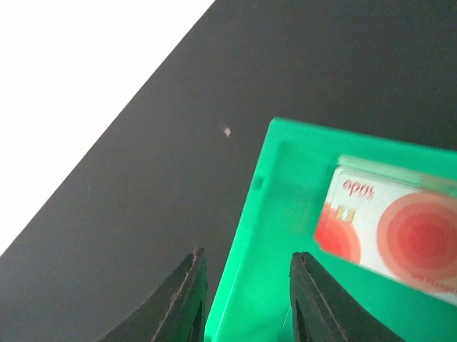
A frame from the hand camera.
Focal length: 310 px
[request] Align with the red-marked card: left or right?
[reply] right
